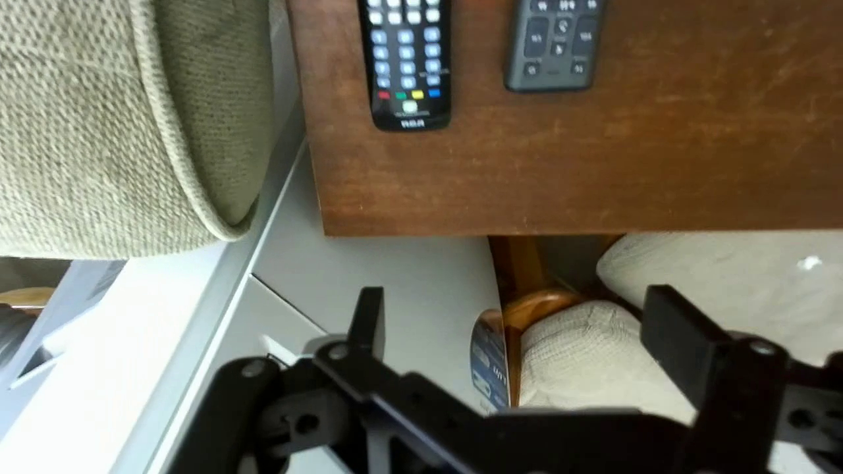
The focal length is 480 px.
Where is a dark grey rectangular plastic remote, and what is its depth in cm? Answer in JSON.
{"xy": [554, 43], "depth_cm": 26.3}
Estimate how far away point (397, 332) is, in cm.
47.6
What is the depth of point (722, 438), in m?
0.079
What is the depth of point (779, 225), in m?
0.386
